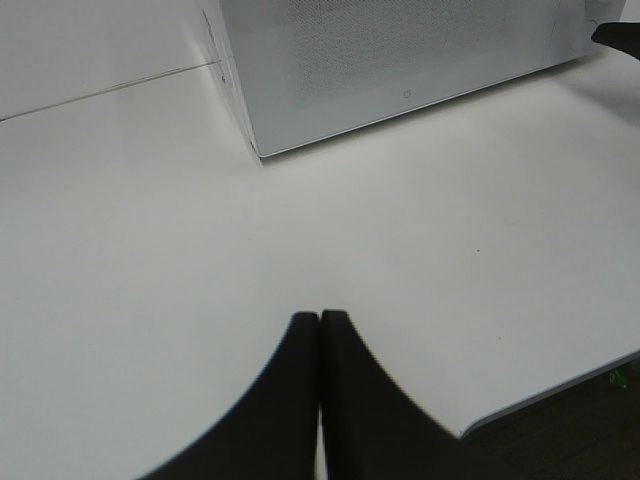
> distance from camera to the spot at pixel column 589, row 317? In centimetres, please. Leave out the unit.
38.6
> Estimate how far from the lens the spot at pixel column 611, row 217 is. In centimetres, please. Leave out the unit.
44.8
> Estimate how far from the lens the spot at pixel column 401, row 206 is. In centimetres, please. Leave out the unit.
48.3
> Quick one: the spot at pixel column 202, row 462 nearer the lens than the spot at pixel column 293, row 212? Reply YES or NO.
YES
